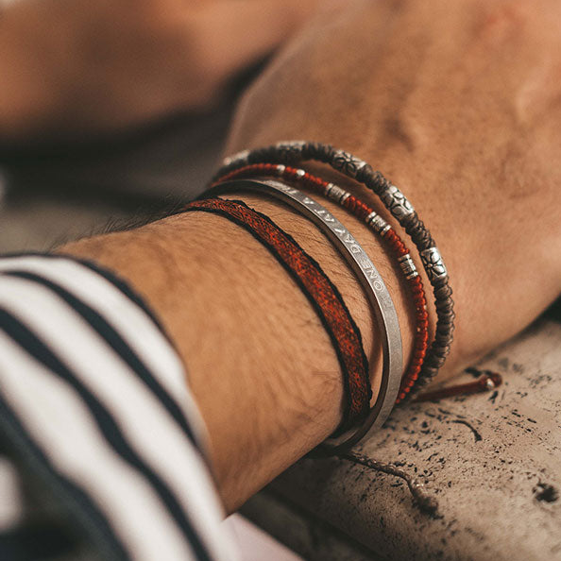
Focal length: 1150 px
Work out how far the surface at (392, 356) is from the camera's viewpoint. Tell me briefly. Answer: The range from the camera to the surface at (392, 356) is 239 millimeters.
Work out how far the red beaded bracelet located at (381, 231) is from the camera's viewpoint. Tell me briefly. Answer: The range from the camera to the red beaded bracelet located at (381, 231) is 253 millimeters.
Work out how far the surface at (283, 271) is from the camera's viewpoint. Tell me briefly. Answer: The range from the camera to the surface at (283, 271) is 241 millimeters.
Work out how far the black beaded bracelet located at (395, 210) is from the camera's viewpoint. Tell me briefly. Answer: The range from the camera to the black beaded bracelet located at (395, 210) is 253 millimeters.
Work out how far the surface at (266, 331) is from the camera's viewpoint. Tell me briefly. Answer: The range from the camera to the surface at (266, 331) is 232 millimeters.
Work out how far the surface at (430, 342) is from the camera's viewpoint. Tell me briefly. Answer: The range from the camera to the surface at (430, 342) is 253 millimeters.
